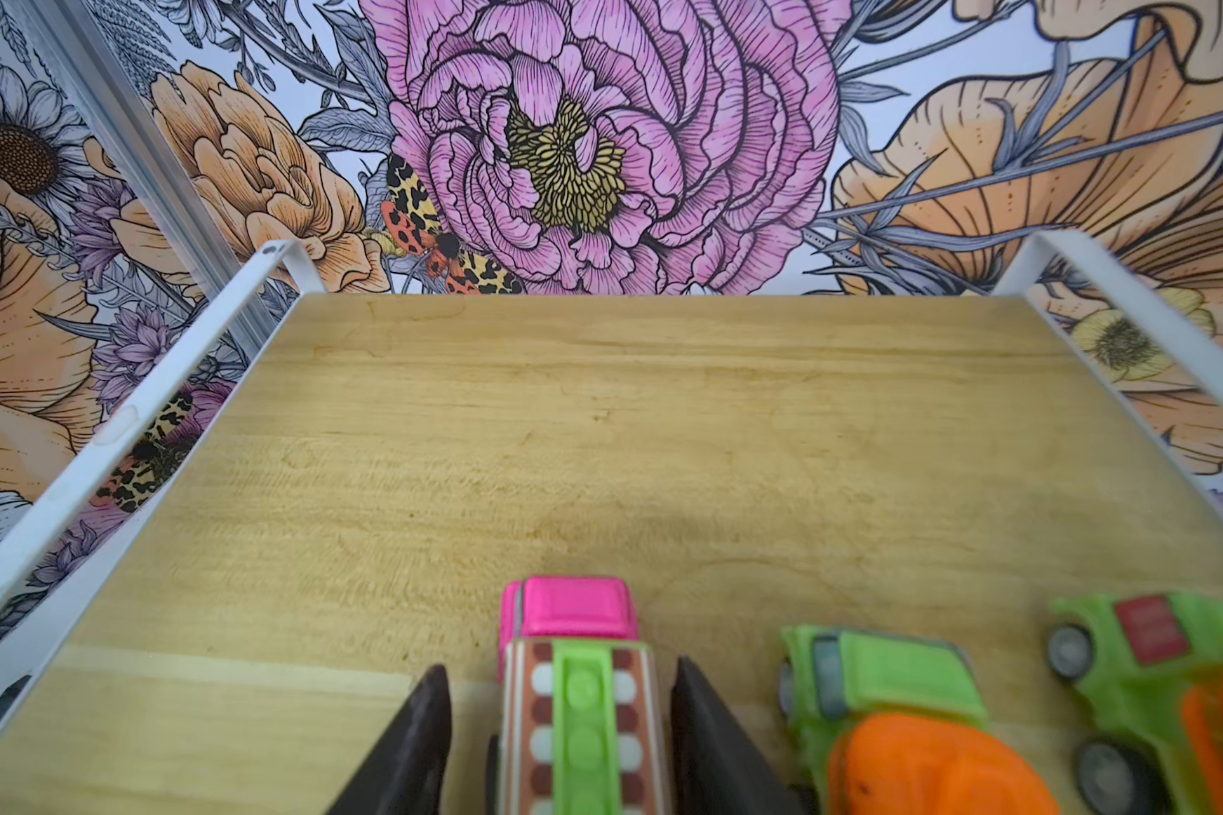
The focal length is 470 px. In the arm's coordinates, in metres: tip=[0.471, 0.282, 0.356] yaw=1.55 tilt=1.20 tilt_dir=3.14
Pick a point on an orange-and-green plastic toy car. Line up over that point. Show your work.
Orange-and-green plastic toy car: pixel (879, 699)
Going straight down, the gripper lands at: (554, 689)
Gap right in the image ≈ 0.052 m
Gap up in the image ≈ -0.007 m
Image right, in the arm's axes = (cos(yaw), sin(yaw)) = (cos(1.55), sin(1.55)) = (0.021, 1.000)
Image up, in the arm's axes = (-sin(yaw), cos(yaw)) = (-1.000, 0.021)
Move = gap right × image right + gap up × image up = 0.052 × (0.021, 1.000) + (-0.007) × (-1.000, 0.021) = (0.008, 0.052) m
New position = tip + move = (0.471, 0.282) + (0.008, 0.052) = (0.479, 0.334) m
Distance to move = √(0.008² + 0.052²) = 0.053 m
Lined up before the move (within 0.02 m)? 0.053 ≥ 0.02, so no
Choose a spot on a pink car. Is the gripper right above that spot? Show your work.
Pink car: pixel (552, 606)
Going straight down, the gripper lands at: (554, 689)
Gap right in the image ≈ 0.001 m
Gap up in the image ≈ 0.009 m
Image right, in the arm's axes = (cos(yaw), sin(yaw)) = (cos(1.55), sin(1.55)) = (0.021, 1.000)
Image up, in the arm's axes = (-sin(yaw), cos(yaw)) = (-1.000, 0.021)
Move = gap right × image right + gap up × image up = 0.001 × (0.021, 1.000) + 0.009 × (-1.000, 0.021) = (-0.009, 0.001) m
New position = tip + move = (0.471, 0.282) + (-0.009, 0.001) = (0.462, 0.283) m
Distance to move = √((-0.009)² + 0.001²) = 0.009 m
Lined up (within 0.02 m)? 0.009 < 0.02, so yes
